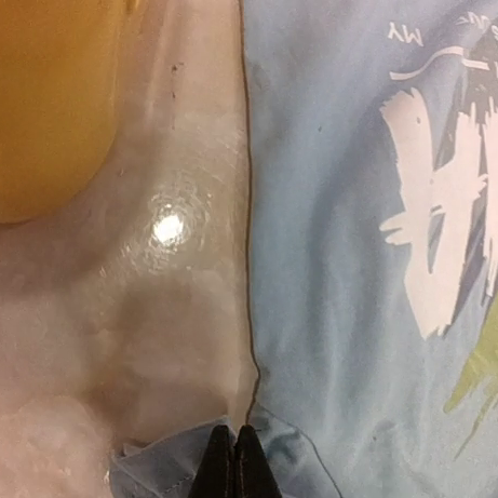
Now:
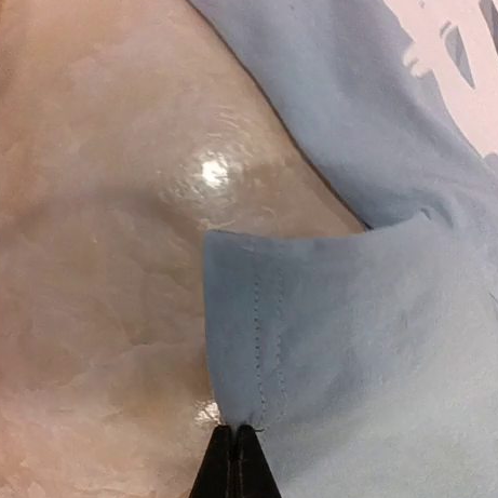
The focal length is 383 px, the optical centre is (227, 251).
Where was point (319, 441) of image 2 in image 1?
out of view
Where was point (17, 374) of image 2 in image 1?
out of view
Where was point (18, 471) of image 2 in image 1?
out of view
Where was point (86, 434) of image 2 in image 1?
out of view
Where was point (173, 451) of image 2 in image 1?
out of view
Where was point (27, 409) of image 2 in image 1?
out of view
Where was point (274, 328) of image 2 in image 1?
out of view
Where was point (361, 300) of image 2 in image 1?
out of view
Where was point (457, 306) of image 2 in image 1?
out of view
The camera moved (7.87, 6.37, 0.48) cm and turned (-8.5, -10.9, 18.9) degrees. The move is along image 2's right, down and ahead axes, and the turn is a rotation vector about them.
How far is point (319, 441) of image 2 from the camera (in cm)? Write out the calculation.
Same point in image 1: out of view, so can't triangulate
Depth: about 13.5 cm
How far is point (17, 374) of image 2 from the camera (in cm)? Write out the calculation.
Same point in image 1: out of view, so can't triangulate
Depth: about 14.5 cm
